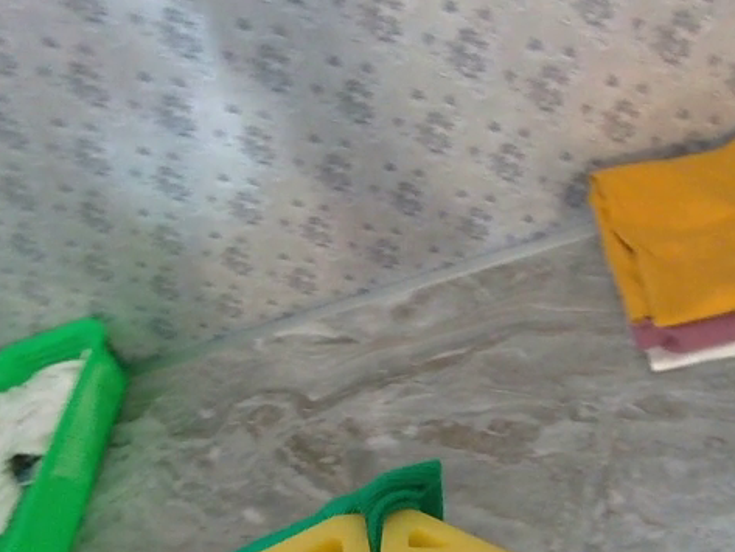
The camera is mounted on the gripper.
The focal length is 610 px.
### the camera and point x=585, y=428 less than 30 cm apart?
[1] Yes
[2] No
2

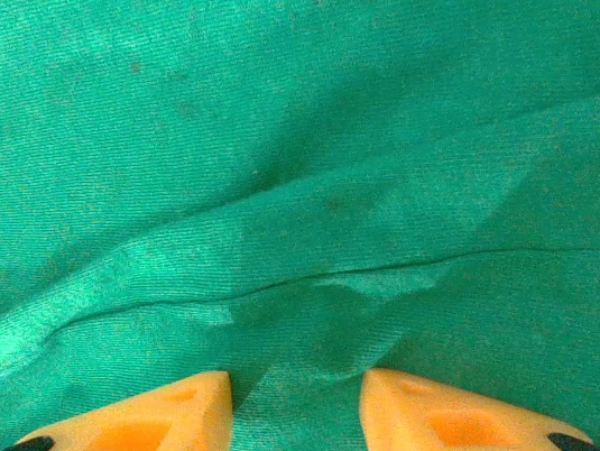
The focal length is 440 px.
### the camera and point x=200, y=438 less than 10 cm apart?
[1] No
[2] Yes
2

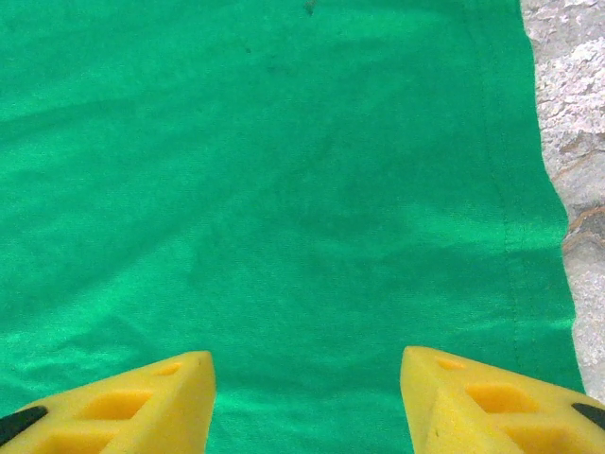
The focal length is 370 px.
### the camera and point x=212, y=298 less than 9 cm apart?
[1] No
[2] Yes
1

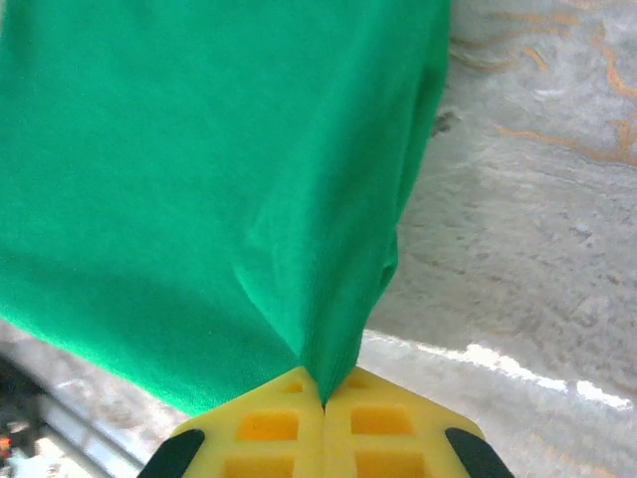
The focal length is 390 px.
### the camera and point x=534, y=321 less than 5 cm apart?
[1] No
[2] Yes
1

